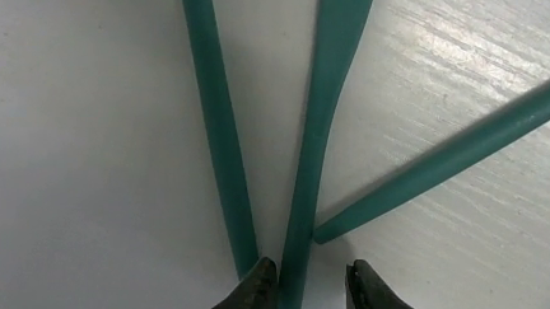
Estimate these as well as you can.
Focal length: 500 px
To center on the teal handle near (542, 104), the arm must translate right.
The scene depth at the teal spoon near (242, 242) is 15.2 cm.
For the fingertips to be even with the teal handle near (542, 104), the arm must advance 2.7 cm.
